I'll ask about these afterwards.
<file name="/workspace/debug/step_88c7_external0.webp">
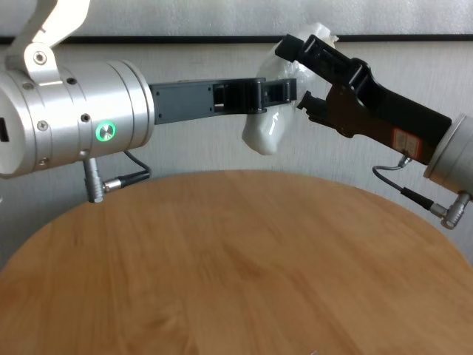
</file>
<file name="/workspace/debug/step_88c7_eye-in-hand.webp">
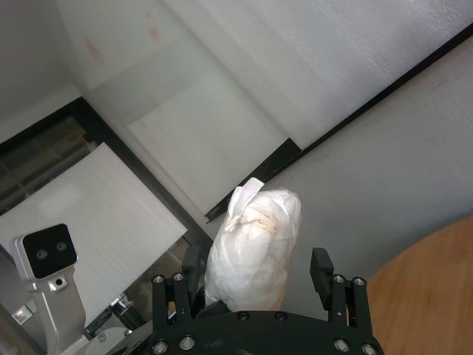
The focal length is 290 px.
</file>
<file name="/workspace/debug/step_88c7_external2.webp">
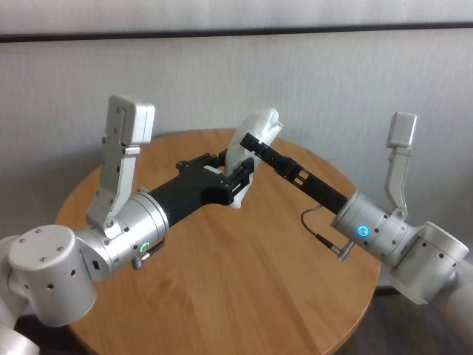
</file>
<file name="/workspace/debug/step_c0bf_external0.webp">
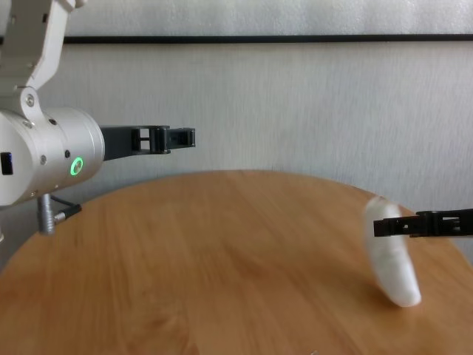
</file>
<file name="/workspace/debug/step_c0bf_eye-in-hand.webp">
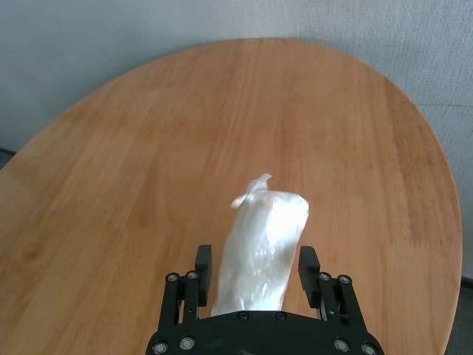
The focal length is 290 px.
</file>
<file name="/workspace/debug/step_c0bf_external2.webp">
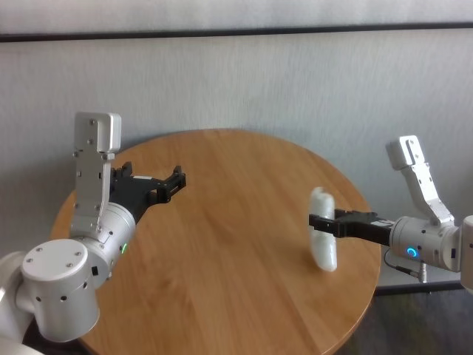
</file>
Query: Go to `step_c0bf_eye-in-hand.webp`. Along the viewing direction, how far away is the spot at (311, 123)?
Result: Around 323 mm.
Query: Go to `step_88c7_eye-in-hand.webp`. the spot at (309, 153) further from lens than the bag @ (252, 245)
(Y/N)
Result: Y.
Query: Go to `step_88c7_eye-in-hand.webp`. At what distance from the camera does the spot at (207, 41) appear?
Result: Around 684 mm.
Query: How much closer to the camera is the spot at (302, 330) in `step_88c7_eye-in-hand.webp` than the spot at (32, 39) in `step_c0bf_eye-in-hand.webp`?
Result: 644 mm.
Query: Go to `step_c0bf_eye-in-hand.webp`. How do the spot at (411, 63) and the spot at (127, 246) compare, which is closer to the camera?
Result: The spot at (127, 246).
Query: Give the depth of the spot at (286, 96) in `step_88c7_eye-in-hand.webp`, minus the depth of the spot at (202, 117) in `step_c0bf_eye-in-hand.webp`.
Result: 229 mm.
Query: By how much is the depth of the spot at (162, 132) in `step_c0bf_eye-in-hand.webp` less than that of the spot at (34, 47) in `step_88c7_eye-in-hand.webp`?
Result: 1553 mm.
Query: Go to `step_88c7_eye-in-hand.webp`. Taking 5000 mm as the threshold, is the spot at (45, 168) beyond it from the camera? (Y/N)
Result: N.
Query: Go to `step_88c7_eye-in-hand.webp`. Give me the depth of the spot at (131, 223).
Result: Around 2411 mm.
